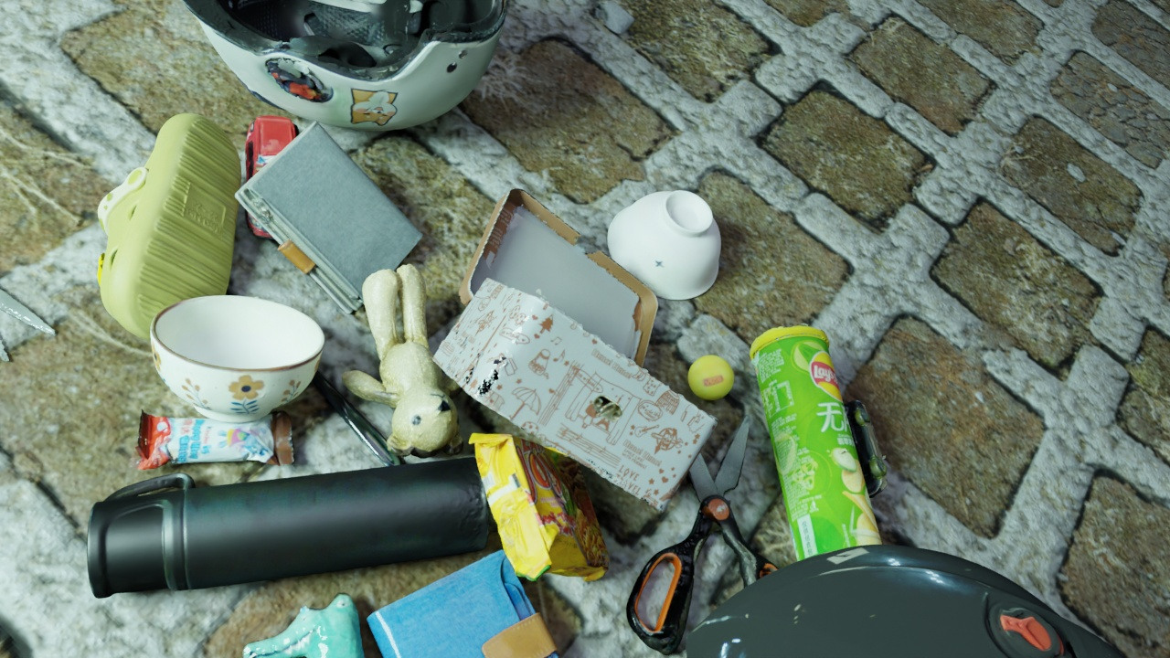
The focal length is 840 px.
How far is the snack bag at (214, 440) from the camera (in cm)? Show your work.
Endpoints: (137, 441), (292, 439)
Physical span ≈ 10.9 cm
Span in pixels = √((292 − 137)² + (441 − 439)²) = 155 px
Depth = focal length × physical span / span in pixels = 840 × 10.9 / 155 = 59.1 cm
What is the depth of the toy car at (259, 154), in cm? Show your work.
Endpoints: (283, 116), (255, 235)
Physical span ≈ 10.5 cm
Span in pixels = √((283 − 255)² + (235 − 116)²) = 122 px
Depth = focal length × physical span / span in pixels = 840 × 10.5 / 122 = 72.3 cm
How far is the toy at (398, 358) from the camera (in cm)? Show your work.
Endpoints: (366, 277), (427, 457)
Physical span ≈ 14.7 cm
Span in pixels = √((427 − 366)² + (457 − 277)²) = 190 px
Depth = focal length × physical span / span in pixels = 840 × 14.7 / 190 = 65.0 cm
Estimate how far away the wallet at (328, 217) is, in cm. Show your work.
Endpoints: (282, 149), (393, 269)
Physical span ≈ 13.5 cm
Span in pixels = √((393 − 282)² + (269 − 149)²) = 163 px
Depth = focal length × physical span / span in pixels = 840 × 13.5 / 163 = 69.6 cm
